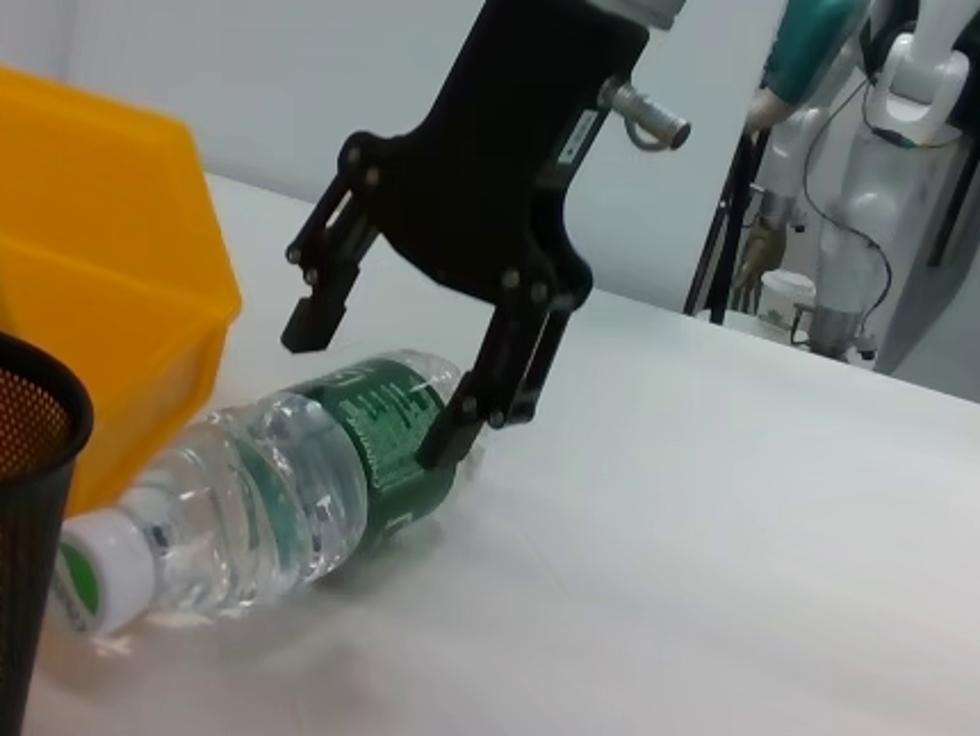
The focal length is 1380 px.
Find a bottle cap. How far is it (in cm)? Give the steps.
Position in the image: (103, 586)
Endpoints: (95, 634), (117, 508)
Size in pixels = √((117 − 95)² + (634 − 508)²) = 128 px
Real size ≈ 3.3 cm
Depth = focal length × real size ÷ size in pixels = 1380 × 3.3 ÷ 128 = 35.6 cm
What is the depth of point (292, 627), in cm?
43.0
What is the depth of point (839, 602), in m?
0.529
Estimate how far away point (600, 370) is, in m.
0.687
